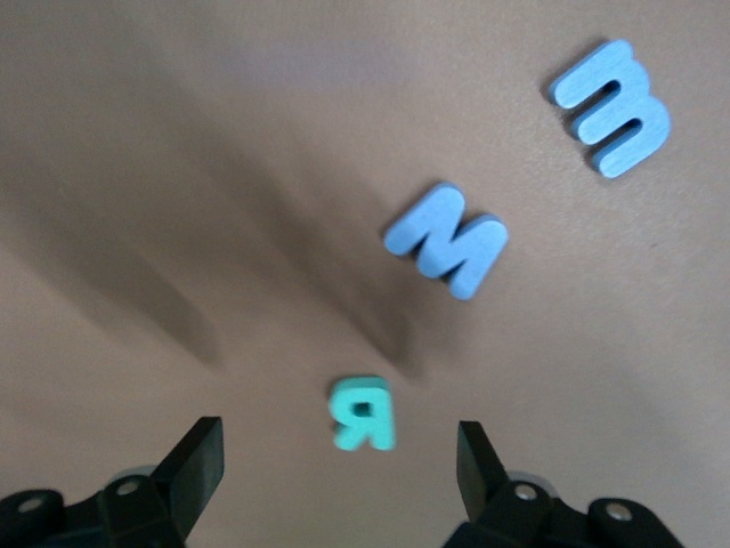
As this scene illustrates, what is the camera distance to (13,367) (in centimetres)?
20.4

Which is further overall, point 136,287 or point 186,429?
point 186,429

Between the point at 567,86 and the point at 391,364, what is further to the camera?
the point at 391,364

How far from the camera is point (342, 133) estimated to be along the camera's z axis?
5.92 inches

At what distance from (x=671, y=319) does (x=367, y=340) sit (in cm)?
11.7

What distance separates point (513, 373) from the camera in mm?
182

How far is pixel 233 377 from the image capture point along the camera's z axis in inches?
7.66

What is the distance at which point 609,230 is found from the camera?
15.6 centimetres

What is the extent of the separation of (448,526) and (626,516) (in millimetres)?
144

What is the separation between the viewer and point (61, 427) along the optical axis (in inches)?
8.52

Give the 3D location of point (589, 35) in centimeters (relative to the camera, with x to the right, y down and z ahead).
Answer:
(6.7, -7.4, 13.4)

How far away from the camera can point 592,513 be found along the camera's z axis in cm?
9.9

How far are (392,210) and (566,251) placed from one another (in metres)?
0.07

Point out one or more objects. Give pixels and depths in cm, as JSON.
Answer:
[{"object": "teal letter", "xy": [365, 413], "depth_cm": 18.8}]

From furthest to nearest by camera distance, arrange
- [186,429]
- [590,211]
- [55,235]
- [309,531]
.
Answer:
[309,531], [186,429], [55,235], [590,211]

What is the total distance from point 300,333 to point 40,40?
136 mm

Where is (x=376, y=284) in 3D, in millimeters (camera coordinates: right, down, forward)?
(3, 2, 171)

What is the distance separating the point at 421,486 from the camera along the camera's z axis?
0.691 ft
